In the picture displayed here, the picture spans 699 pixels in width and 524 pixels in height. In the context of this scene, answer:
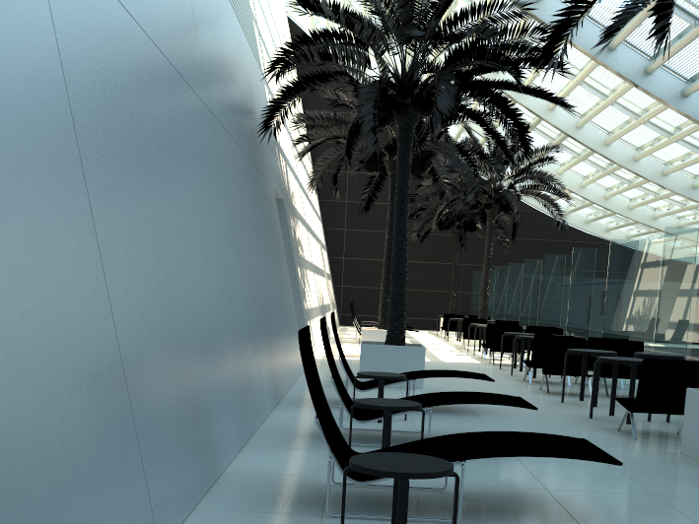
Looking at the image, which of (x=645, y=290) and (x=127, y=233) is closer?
(x=127, y=233)

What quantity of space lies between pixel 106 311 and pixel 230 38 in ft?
30.2

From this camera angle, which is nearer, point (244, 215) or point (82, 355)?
point (82, 355)

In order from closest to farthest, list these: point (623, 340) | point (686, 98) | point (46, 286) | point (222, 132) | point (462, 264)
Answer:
point (46, 286)
point (222, 132)
point (623, 340)
point (686, 98)
point (462, 264)

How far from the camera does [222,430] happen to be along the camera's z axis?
6.59 metres

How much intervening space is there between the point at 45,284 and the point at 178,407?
1998mm

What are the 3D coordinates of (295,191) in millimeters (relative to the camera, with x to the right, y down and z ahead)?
(-1358, -1713, 22126)

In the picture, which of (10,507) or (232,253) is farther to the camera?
(232,253)

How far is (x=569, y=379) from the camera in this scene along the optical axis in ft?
49.0

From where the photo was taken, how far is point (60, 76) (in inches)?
171

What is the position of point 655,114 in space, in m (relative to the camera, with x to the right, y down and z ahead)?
(7.38, -3.49, 21.57)

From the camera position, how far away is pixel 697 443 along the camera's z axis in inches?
312

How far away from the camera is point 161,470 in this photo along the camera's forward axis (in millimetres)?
4635

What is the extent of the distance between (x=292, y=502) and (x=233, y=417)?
1.83 metres

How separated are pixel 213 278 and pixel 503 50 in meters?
7.43

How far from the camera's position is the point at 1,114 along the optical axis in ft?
11.4

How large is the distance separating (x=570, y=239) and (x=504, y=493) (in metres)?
33.4

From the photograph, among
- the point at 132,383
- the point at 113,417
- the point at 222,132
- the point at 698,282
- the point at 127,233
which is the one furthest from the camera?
the point at 698,282

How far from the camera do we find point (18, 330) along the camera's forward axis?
124 inches

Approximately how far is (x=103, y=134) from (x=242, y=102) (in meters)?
8.09

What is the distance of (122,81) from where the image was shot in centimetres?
563

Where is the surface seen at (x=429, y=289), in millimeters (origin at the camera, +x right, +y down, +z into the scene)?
(3530, 1229, 38318)

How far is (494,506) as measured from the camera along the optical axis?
5.65m
